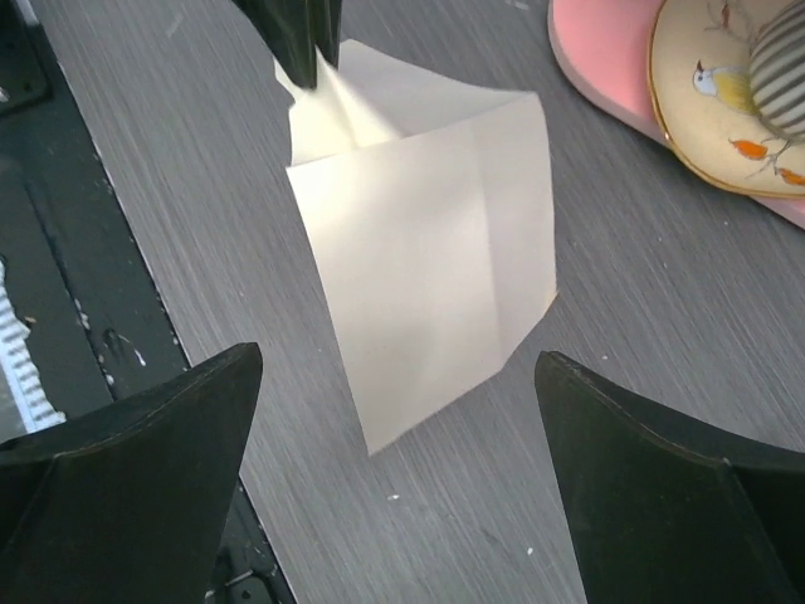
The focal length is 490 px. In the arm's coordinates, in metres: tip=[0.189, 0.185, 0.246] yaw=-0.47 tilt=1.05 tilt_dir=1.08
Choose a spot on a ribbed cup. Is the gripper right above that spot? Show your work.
Ribbed cup: at (777, 53)
Where the gripper would land: (394, 365)
Offset right in the picture ≈ 0.258 m
Offset up in the picture ≈ 0.215 m
Picture right, in the arm's axes = (cos(yaw), sin(yaw)) = (cos(-0.47), sin(-0.47)) = (0.892, -0.453)
Picture up, in the arm's axes = (-sin(yaw), cos(yaw)) = (0.453, 0.892)
Move = offset right × picture right + offset up × picture up = 0.258 × (0.892, -0.453) + 0.215 × (0.453, 0.892) = (0.328, 0.075) m
Goal = tip + move = (0.189, 0.185) + (0.328, 0.075) = (0.517, 0.260) m
Length of the move = √(0.328² + 0.075²) = 0.336 m
Lined up (within 0.02 m)? 0.336 ≥ 0.02, so no
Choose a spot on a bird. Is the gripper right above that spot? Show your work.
Bird: at (722, 82)
Where the gripper would land: (394, 365)
Offset right in the picture ≈ 0.250 m
Offset up in the picture ≈ 0.223 m
Picture right, in the arm's axes = (cos(yaw), sin(yaw)) = (cos(-0.47), sin(-0.47)) = (0.892, -0.453)
Picture up, in the arm's axes = (-sin(yaw), cos(yaw)) = (0.453, 0.892)
Move = offset right × picture right + offset up × picture up = 0.250 × (0.892, -0.453) + 0.223 × (0.453, 0.892) = (0.324, 0.086) m
Goal = tip + move = (0.189, 0.185) + (0.324, 0.086) = (0.513, 0.271) m
Length of the move = √(0.324² + 0.086²) = 0.335 m
Lined up (within 0.02 m)? 0.335 ≥ 0.02, so no
